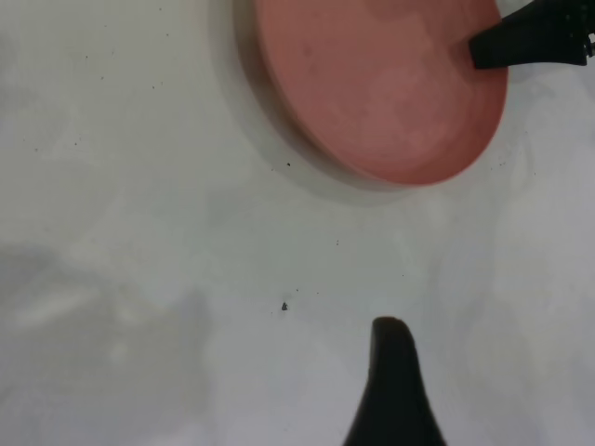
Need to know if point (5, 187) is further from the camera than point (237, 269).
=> no
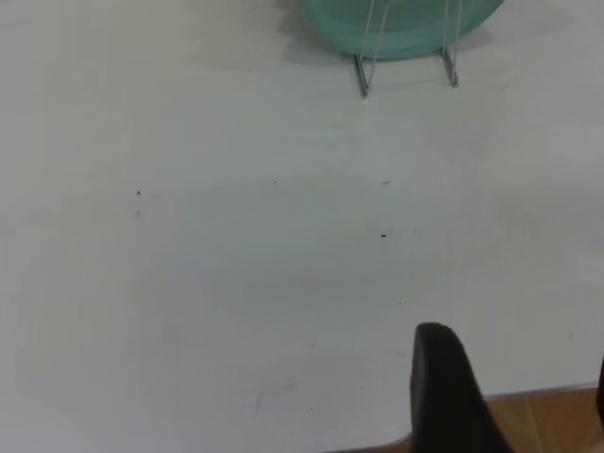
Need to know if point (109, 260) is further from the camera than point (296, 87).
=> no
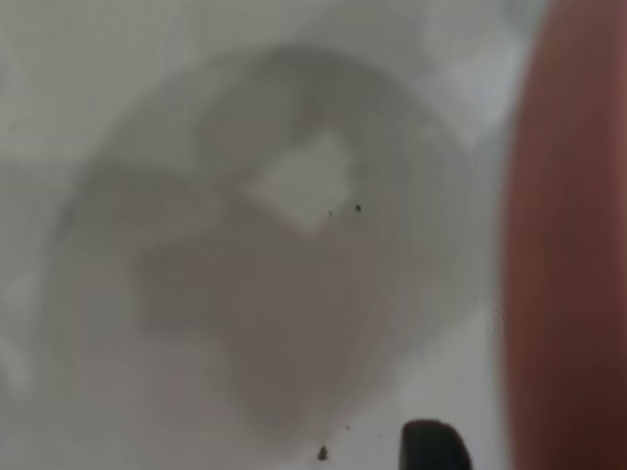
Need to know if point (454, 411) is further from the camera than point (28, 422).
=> yes
